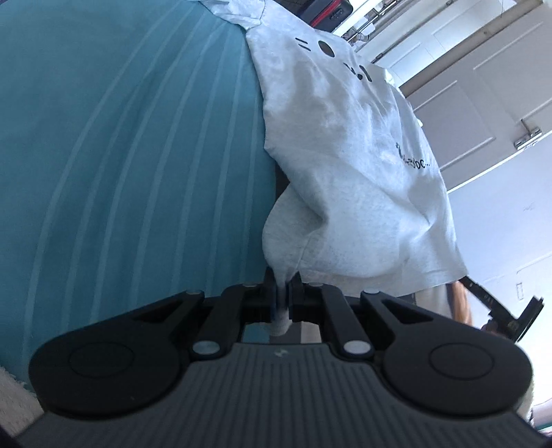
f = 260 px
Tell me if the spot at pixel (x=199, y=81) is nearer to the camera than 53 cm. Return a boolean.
True
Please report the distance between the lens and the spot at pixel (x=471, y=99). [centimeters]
122.2 cm.
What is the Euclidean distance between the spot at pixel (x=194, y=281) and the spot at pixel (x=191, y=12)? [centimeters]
35.8 cm.
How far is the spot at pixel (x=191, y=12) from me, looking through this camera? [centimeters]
25.7 cm.
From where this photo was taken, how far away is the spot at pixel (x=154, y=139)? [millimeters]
164 mm.
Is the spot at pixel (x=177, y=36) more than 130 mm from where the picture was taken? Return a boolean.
True
